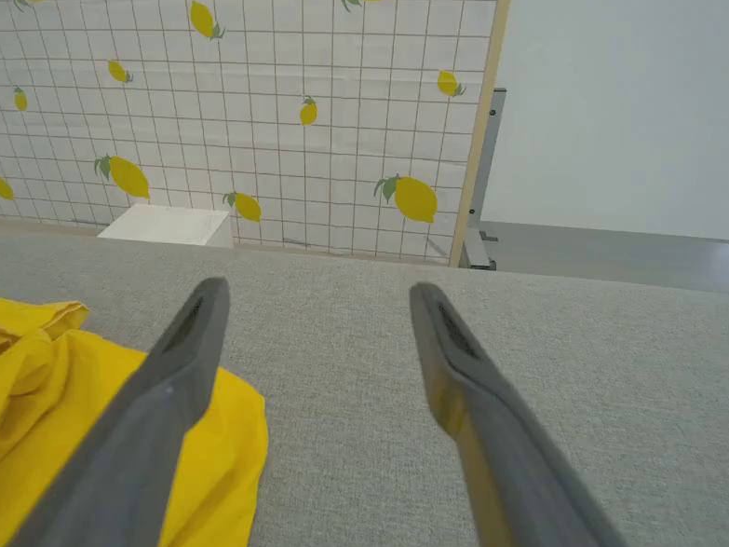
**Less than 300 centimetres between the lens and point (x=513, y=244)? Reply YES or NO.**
YES

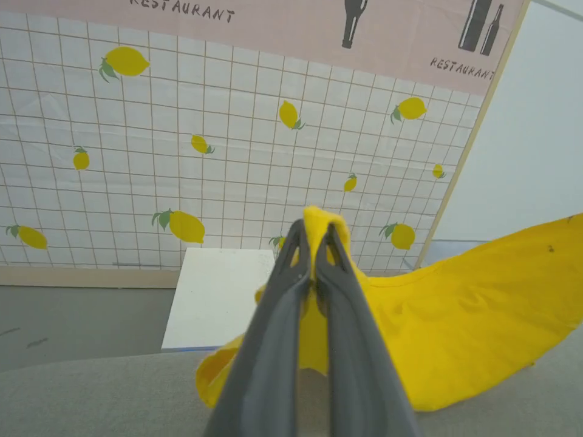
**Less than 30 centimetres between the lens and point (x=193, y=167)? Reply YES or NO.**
NO

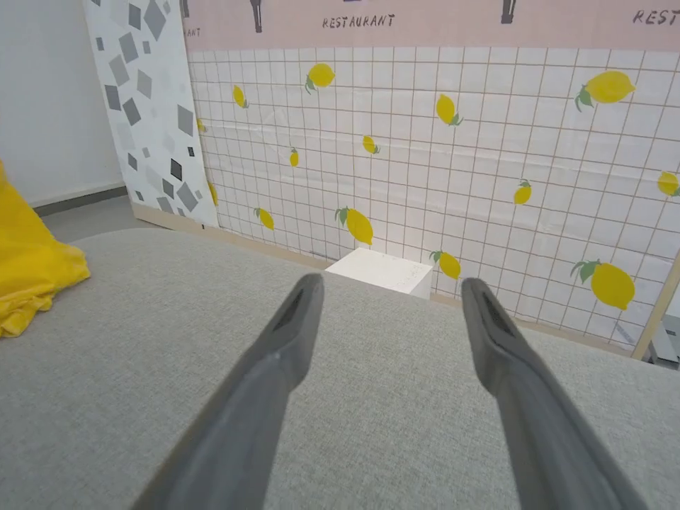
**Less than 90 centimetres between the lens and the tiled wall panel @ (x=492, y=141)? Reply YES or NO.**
YES

